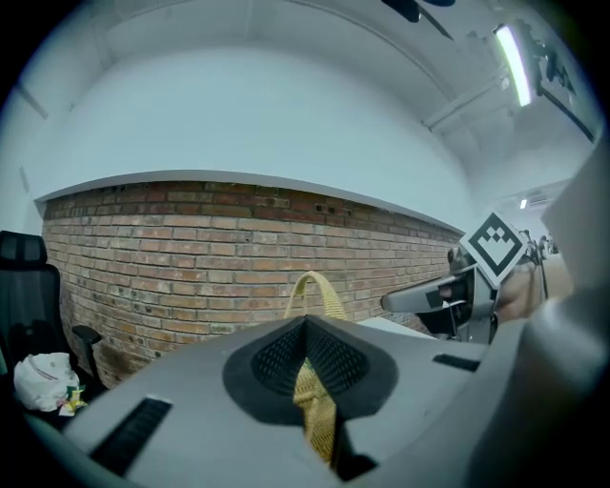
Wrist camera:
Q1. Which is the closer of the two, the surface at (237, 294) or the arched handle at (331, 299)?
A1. the arched handle at (331, 299)

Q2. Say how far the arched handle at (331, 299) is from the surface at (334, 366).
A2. about 3.3 inches

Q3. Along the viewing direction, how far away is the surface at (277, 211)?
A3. about 26.2 inches

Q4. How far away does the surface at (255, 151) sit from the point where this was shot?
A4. about 20.1 inches

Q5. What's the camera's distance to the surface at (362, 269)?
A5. about 31.1 inches

